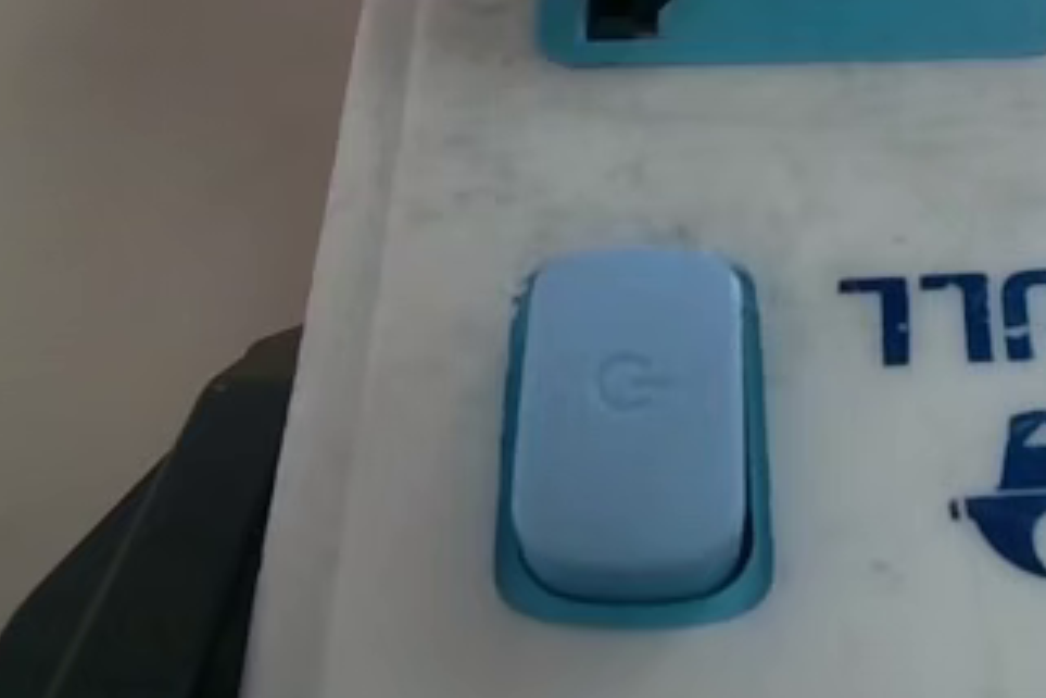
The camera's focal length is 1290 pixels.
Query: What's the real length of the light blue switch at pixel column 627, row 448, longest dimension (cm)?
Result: roughly 1.8 centimetres
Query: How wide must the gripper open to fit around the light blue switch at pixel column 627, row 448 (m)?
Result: roughly 0.011 metres
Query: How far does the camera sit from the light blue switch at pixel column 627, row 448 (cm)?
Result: roughly 6.2 centimetres
